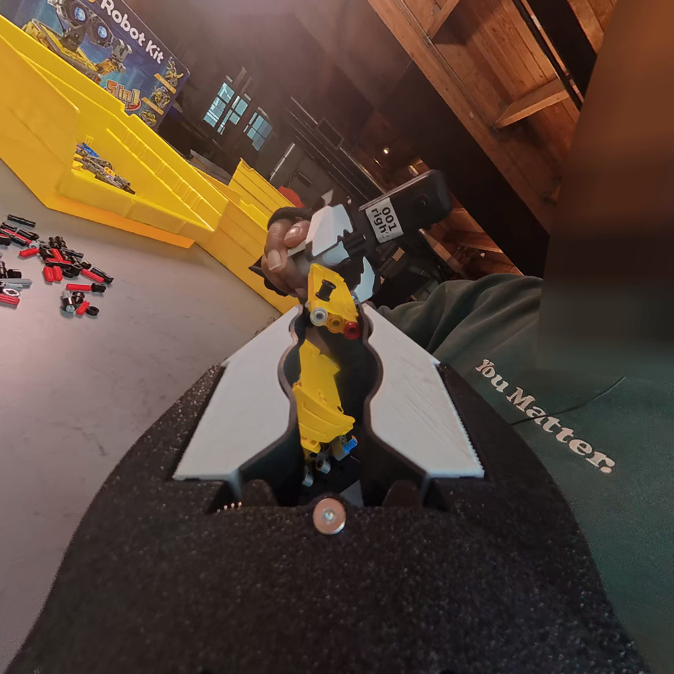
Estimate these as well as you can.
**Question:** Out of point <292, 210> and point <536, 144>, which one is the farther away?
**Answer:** Point <536, 144>

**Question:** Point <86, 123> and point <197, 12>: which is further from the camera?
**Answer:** Point <197, 12>

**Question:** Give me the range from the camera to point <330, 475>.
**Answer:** ~0.19 metres

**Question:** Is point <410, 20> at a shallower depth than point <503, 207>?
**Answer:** Yep

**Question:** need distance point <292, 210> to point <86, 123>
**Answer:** ~0.51 metres

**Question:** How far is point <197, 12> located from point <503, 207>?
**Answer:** ~4.54 metres

